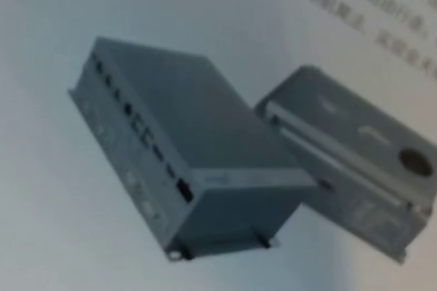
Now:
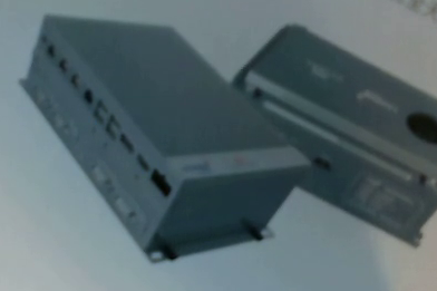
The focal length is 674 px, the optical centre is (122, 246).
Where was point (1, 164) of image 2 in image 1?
[38, 162]
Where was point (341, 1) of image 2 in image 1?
[345, 49]
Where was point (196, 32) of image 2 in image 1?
[221, 63]
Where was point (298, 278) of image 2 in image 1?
[292, 283]
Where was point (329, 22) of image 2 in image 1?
[333, 66]
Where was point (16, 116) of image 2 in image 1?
[55, 121]
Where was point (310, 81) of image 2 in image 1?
[315, 114]
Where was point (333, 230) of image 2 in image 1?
[325, 243]
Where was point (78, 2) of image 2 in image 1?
[120, 27]
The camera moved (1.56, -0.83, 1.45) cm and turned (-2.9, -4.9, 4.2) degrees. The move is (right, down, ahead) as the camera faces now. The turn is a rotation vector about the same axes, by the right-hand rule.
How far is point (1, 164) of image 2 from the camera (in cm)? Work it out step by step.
Match in image 1: (38, 162)
Lens distortion: small
Without the rotation = (38, 162) rotated by (2.9, 4.9, -4.2) degrees = (88, 132)
Parallax in x = 88 − 1 = 87 px
Pixels from centre = 88 − 122 = -34 px
Depth = (focal length × move right − pixels from centre × move ahead) ÷ parallax = (674 × 1.56 − (-34) × 1.45) ÷ 87 = (1051.44 − (-49.3)) ÷ 87 = 1100.74 ÷ 87 = 12.7 cm
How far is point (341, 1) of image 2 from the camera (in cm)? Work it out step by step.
Match in image 1: (345, 49)
Lens distortion: small
Without the rotation = (345, 49) rotated by (2.9, 4.9, -4.2) degrees = (398, -15)
Parallax in x = 398 − 341 = 57 px
Pixels from centre = 398 − 122 = 276 px
Depth = (focal length × move right − pixels from centre × move ahead) ÷ parallax = (674 × 1.56 − 276 × 1.45) ÷ 57 = (1051.44 − 400.2) ÷ 57 = 651.24 ÷ 57 = 11.4 cm
